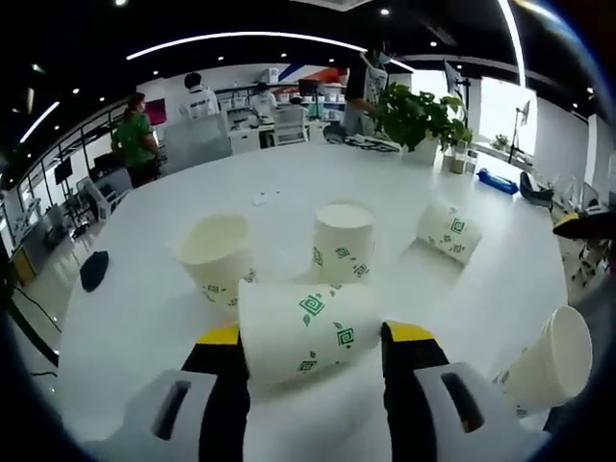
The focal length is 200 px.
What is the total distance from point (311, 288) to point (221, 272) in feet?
0.229

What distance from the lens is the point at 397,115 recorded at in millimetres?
583

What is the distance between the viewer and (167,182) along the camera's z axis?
0.638 meters

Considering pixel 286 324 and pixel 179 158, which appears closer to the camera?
pixel 286 324

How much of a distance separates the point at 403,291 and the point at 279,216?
0.766 ft

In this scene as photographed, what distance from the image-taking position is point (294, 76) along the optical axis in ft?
15.161

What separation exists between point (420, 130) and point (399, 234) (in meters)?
0.511

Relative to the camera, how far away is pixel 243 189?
0.468 meters

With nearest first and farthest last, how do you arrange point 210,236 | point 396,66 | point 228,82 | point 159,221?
point 210,236, point 159,221, point 228,82, point 396,66

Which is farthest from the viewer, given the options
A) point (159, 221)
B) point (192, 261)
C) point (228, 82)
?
point (228, 82)

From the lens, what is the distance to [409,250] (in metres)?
0.253

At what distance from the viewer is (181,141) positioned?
3.491 ft

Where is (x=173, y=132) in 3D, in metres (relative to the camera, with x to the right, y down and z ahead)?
(-0.942, -0.660, 1.018)

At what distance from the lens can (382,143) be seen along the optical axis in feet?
3.118

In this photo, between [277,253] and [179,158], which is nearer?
[277,253]

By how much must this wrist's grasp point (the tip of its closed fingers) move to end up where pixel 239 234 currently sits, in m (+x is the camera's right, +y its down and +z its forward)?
(-0.057, -0.047, 0.032)

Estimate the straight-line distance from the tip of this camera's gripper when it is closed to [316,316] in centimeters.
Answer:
2.5

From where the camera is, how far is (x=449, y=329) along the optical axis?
0.484ft

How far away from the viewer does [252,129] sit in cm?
258.3

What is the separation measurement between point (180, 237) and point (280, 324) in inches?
11.96

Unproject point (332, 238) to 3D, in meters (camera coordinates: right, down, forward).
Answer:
(0.015, 0.007, 0.159)

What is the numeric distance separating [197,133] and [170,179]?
0.674 metres

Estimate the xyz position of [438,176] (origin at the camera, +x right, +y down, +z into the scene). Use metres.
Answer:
(0.393, -0.167, 0.533)

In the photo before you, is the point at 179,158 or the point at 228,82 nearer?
the point at 179,158

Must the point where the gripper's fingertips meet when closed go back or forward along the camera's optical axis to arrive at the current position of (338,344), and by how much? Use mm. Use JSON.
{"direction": "back", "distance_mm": 27}

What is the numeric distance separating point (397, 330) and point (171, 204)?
0.546 metres

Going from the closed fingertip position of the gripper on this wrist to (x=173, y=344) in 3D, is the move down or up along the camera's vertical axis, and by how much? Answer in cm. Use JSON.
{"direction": "down", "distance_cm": 6.3}
